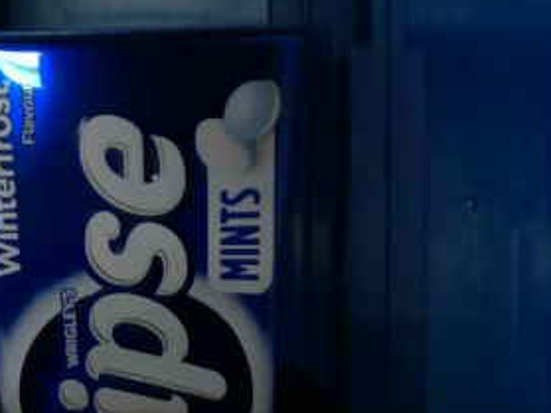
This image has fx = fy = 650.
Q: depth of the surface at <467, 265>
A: 8.2 in.
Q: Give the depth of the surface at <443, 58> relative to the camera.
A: 8.1 in.
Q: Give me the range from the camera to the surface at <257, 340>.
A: 2.8 in.
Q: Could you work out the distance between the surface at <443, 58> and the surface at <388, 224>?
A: 4.0 in.
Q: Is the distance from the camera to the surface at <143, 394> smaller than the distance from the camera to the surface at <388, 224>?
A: Yes.
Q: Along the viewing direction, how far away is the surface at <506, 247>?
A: 8.3 in.
